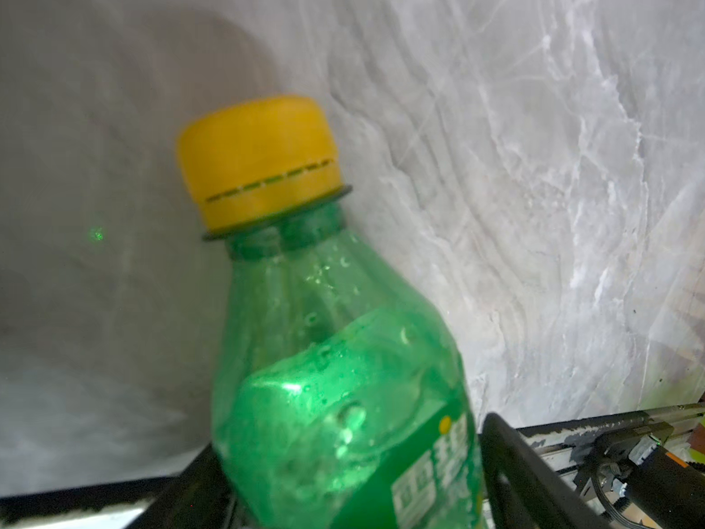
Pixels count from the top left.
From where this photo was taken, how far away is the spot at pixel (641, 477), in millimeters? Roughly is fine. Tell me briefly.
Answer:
Close to 294 millimeters.
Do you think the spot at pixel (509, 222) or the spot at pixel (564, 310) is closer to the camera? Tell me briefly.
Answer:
I'd say the spot at pixel (509, 222).
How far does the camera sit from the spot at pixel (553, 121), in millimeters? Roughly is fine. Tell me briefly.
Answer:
Looks like 114 millimeters.
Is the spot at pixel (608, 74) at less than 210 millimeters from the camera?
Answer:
yes
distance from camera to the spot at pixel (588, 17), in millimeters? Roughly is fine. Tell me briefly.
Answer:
Maybe 104 millimeters.
